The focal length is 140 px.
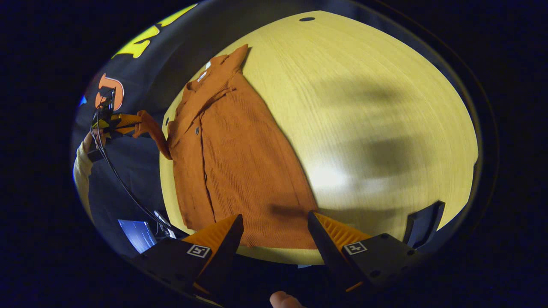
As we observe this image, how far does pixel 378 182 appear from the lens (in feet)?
0.373

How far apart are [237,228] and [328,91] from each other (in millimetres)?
213

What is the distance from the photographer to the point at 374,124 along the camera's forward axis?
120 mm

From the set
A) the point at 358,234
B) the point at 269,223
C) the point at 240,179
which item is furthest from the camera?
the point at 240,179

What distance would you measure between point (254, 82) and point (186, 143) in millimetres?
273

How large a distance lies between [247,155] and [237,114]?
92 mm

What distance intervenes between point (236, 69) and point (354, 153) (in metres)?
0.306

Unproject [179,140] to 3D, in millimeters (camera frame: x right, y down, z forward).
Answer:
(-331, -66, 391)

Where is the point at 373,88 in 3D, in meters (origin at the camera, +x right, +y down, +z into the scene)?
(0.123, -0.097, 0.118)

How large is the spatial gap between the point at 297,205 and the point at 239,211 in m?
0.105

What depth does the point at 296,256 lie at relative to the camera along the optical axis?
15.0 centimetres

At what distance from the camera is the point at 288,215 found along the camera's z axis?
6.33 inches

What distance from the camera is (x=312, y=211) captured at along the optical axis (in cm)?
14.0

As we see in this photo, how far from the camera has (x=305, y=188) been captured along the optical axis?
0.155 metres

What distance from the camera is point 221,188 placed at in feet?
0.776

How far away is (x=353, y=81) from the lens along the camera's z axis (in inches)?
5.22

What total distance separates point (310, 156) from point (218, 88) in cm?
26.4

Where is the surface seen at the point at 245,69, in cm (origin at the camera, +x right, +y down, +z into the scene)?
(-6.7, -23.1, 25.5)

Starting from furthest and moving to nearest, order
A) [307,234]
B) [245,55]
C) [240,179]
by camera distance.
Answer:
1. [245,55]
2. [240,179]
3. [307,234]

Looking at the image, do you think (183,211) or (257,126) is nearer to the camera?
(257,126)

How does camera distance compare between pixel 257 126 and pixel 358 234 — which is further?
pixel 257 126

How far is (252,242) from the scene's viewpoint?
18.6 centimetres

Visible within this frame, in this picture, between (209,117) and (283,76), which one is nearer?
(283,76)
